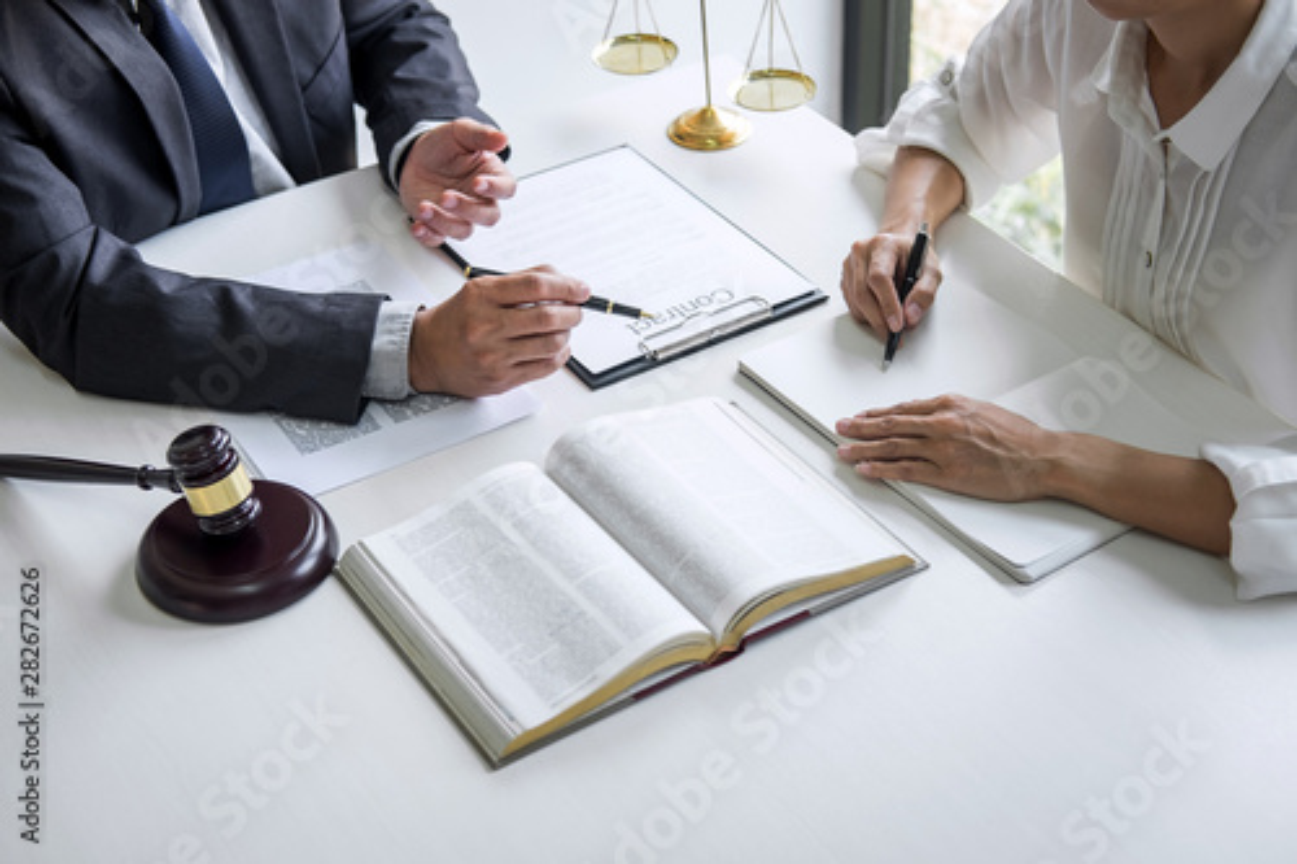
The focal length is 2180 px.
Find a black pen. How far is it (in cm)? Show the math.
Location: (587, 304)
Opposite edges: (442, 250), (649, 317)
Size in pixels = √((649 - 442)² + (317 - 250)²) = 218 px
True size ≈ 15.5 cm
Distance from the camera = focal length × true size / size in pixels = 2180 × 15.5 / 218 = 155.0 cm
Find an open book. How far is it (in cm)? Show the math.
Location: (613, 566)
Opposite edges: (385, 629), (852, 504)
Size in pixels = √((852 - 385)² + (629 - 504)²) = 483 px
True size ≈ 29.4 cm
Distance from the camera = focal length × true size / size in pixels = 2180 × 29.4 / 483 = 132.7 cm
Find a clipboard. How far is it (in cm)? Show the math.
Location: (639, 260)
Opposite edges: (504, 211), (821, 302)
Size in pixels = √((821 - 504)² + (302 - 211)²) = 330 px
True size ≈ 24.4 cm
Distance from the camera = focal length × true size / size in pixels = 2180 × 24.4 / 330 = 161.2 cm
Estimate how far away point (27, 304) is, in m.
1.52
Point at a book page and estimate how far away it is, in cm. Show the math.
Location: (712, 507)
Opposite edges: (553, 447), (906, 553)
Size in pixels = √((906 - 553)² + (553 - 447)²) = 369 px
True size ≈ 22.9 cm
Distance from the camera = focal length × true size / size in pixels = 2180 × 22.9 / 369 = 135.3 cm
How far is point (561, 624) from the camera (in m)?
1.29
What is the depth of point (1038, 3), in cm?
158.3
